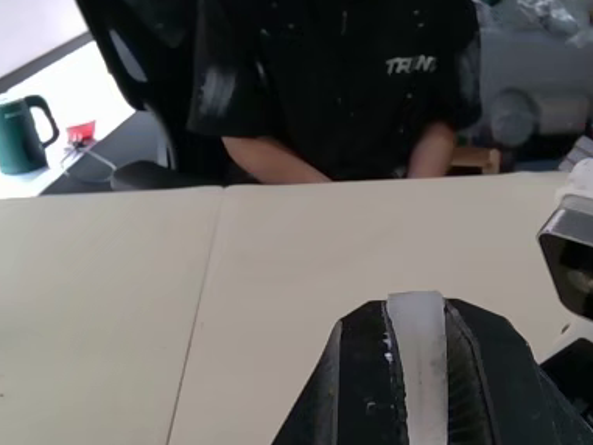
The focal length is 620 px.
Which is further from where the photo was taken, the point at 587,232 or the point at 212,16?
the point at 212,16

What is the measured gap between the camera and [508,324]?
0.083 metres

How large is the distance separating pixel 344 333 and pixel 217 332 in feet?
1.249

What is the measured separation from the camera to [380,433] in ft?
0.208

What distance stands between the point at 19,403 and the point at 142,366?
0.256ft

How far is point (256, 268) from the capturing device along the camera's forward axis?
526 mm

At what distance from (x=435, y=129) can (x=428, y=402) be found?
100.0 centimetres

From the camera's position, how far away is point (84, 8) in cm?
105.4

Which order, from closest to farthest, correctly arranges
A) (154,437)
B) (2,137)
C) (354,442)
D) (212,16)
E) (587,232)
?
(354,442) < (587,232) < (154,437) < (212,16) < (2,137)

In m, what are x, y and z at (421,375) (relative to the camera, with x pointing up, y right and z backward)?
(-0.022, 0.018, -0.086)

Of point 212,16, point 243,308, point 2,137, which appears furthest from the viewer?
point 2,137

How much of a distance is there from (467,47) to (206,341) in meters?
0.732

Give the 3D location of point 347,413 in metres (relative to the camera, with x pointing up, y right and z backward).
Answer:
(-0.021, 0.006, -0.066)

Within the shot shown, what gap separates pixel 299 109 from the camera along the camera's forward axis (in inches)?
38.10

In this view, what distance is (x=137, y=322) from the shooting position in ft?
1.533

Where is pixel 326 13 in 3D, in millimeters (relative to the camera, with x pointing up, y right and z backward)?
(298, 44, -904)

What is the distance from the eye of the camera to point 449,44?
0.966 m

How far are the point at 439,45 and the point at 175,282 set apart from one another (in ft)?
2.094

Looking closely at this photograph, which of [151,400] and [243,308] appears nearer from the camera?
[151,400]

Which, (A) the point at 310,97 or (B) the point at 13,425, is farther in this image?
(A) the point at 310,97

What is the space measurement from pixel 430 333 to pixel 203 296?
16.46 inches

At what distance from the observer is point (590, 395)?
0.542 feet

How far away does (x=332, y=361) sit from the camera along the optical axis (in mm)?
78
